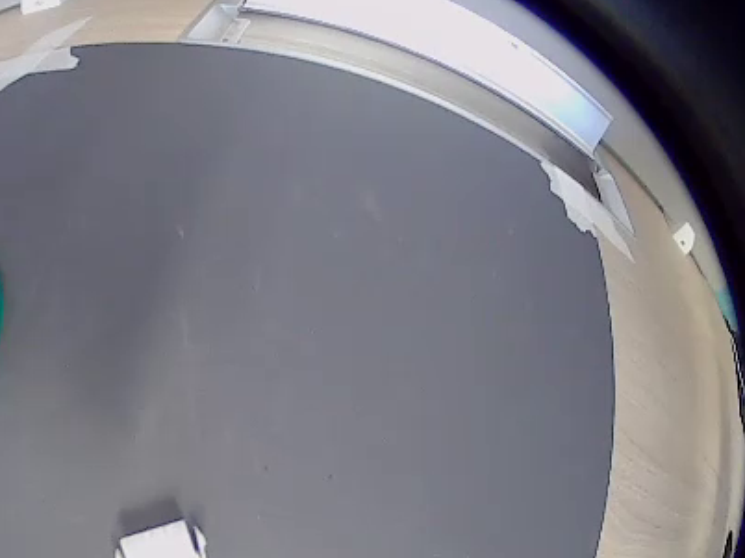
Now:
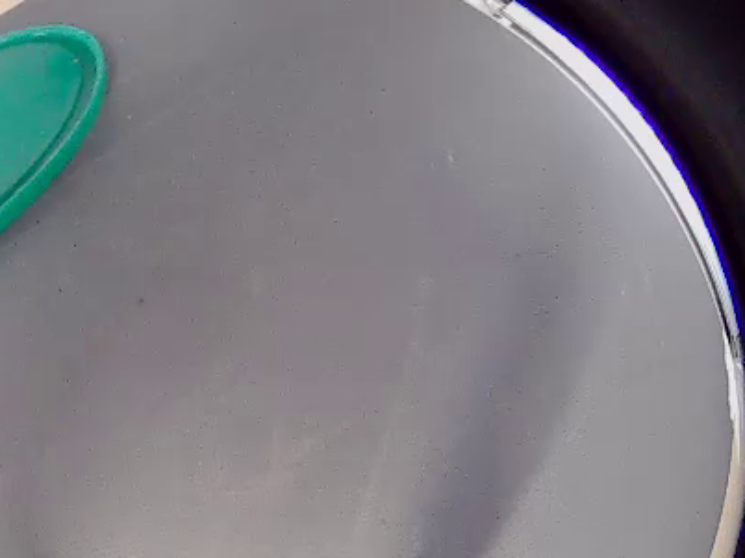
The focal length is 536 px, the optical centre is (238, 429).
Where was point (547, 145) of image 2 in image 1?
[250, 164]
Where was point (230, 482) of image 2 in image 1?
[127, 439]
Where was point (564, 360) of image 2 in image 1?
[284, 302]
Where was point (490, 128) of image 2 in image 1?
[202, 187]
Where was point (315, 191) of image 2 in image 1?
[114, 294]
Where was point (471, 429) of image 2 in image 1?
[232, 365]
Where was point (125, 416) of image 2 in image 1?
[73, 431]
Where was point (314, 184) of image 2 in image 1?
[112, 290]
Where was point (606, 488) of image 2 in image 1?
[359, 354]
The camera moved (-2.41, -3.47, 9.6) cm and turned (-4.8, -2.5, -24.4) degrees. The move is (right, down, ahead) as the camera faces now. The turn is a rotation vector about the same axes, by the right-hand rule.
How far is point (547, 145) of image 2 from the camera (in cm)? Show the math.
Same point in image 1: (250, 164)
Lens distortion: too large to triangulate
Depth ≈ 9.1 cm
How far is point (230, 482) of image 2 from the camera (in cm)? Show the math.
Same point in image 1: (127, 439)
Lens distortion: small
Without the rotation = (127, 439) rotated by (4.8, 2.5, 24.4) degrees = (165, 354)
Disparity in y = 354 - 482 = -128 px
Pixels from centre = 354 - 429 = -75 px
Depth = (focal length * move down - pixels from centre * move ahead) / disparity = (536 * (-3.47) - (-75) * 9.6) / (-128) = (-1859.92 - (-720)) / (-128) = -1139.92 / (-128) = 8.9 cm
